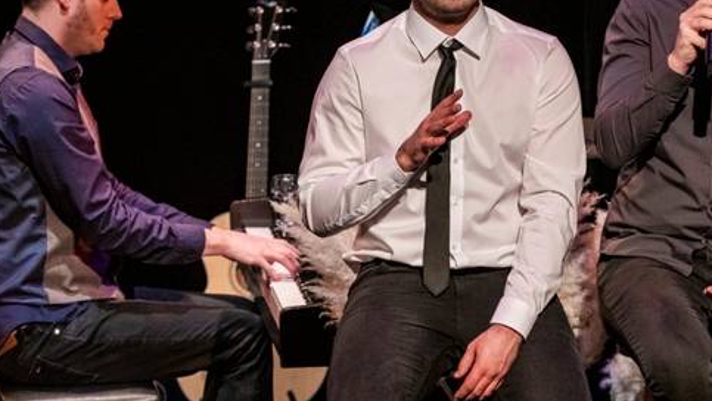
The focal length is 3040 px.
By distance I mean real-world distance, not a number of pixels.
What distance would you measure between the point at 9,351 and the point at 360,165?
116cm

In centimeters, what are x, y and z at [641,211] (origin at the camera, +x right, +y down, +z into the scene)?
(74, 3, 786)

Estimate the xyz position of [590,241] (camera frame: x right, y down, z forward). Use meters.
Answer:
(0.64, 0.11, 8.29)

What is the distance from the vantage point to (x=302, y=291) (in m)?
7.99

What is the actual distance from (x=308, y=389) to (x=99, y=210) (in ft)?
10.9

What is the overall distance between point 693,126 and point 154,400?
1556 millimetres

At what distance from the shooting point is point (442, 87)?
728 centimetres

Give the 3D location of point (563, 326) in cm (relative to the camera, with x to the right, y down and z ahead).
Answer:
(49, 30, 715)

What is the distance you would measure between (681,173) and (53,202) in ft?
5.36

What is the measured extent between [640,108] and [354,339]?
3.30ft

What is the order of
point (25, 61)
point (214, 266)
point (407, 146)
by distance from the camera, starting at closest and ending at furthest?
1. point (407, 146)
2. point (25, 61)
3. point (214, 266)

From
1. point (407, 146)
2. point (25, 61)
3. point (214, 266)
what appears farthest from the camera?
point (214, 266)

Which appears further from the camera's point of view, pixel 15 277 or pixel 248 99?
pixel 248 99

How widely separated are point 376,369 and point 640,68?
150 cm

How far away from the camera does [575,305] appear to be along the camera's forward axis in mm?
7925

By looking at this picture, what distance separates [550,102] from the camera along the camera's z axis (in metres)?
7.45

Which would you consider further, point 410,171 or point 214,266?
point 214,266

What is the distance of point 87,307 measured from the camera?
8.03m

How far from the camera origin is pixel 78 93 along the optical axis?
339 inches

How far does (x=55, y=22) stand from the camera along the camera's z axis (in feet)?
27.3

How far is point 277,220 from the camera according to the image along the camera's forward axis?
361 inches

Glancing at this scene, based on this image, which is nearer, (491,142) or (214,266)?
(491,142)

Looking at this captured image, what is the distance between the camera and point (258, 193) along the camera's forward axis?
33.6 feet
